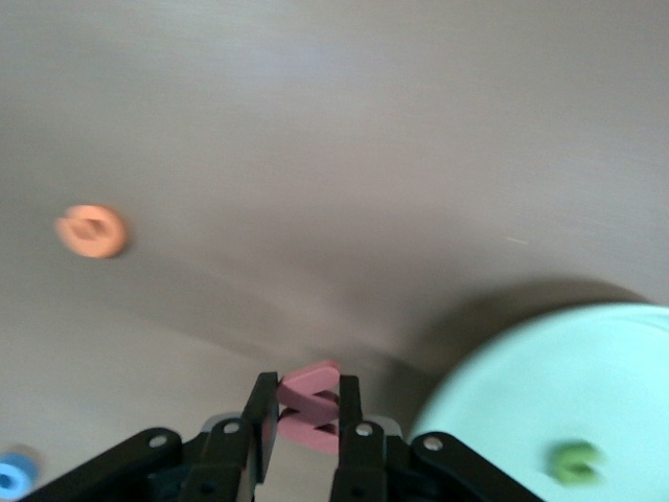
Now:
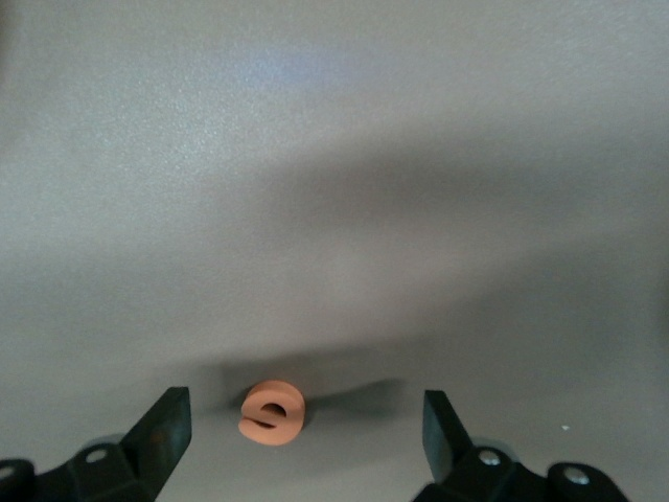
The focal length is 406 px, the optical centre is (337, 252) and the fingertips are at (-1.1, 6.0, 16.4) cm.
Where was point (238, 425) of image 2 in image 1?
[55, 220]
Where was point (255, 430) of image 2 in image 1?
[69, 231]
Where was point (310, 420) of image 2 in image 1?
[117, 256]
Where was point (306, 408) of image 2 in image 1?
[124, 245]
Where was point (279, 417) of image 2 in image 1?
[94, 235]
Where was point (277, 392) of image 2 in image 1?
[106, 218]
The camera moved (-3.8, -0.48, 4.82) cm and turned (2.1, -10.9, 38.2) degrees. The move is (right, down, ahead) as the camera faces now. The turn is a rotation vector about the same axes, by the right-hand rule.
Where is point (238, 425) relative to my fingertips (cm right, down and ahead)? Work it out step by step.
Same point in image 1: (55, 220)
Lens distortion: small
Corrected for the turn = (55, 220) rotated by (-2.1, 10.9, -38.2) degrees = (191, 377)
Parallax in y = 377 − 425 = -48 px
Pixels from centre = 377 − 252 = 125 px
Depth = (focal length × move down − pixels from centre × move ahead) ÷ parallax = (406 × (-0.48) − 125 × 4.82) ÷ (-48) = (-194.88 − 602.5) ÷ (-48) = -797.38 ÷ (-48) = 16.6 cm
Right of the camera = (x − centre x) × depth ÷ focal length = (238 − 337) × 16.6 ÷ 406 = -4.0 cm
Down from the camera = (y − centre y) × depth ÷ focal length = (425 − 252) × 16.6 ÷ 406 = 7.1 cm
From the fingertips = (right, down, depth) − fingertips = (-4.0, 7.1, 16.6) − (-1.1, 6.0, 16.4) = (-2.9, 1.1, 0.2) cm
Between the fingers? maybe
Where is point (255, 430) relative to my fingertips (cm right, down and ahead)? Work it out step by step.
Same point in image 1: (69, 231)
Lens distortion: small
Corrected for the turn = (69, 231) rotated by (-2.1, 10.9, -38.2) degrees = (206, 378)
Parallax in y = 378 − 430 = -52 px
Pixels from centre = 378 − 252 = 126 px
Depth = (focal length × move down − pixels from centre × move ahead) ÷ parallax = (406 × (-0.48) − 126 × 4.82) ÷ (-52) = (-194.88 − 607.32) ÷ (-52) = -802.2 ÷ (-52) = 15.4 cm
Right of the camera = (x − centre x) × depth ÷ focal length = (255 − 337) × 15.4 ÷ 406 = -3.1 cm
Down from the camera = (y − centre y) × depth ÷ focal length = (430 − 252) × 15.4 ÷ 406 = 6.8 cm
From the fingertips = (right, down, depth) − fingertips = (-3.1, 6.8, 15.4) − (-1.1, 6.0, 16.4) = (-2.0, 0.8, -1.0) cm
Between the fingers? maybe
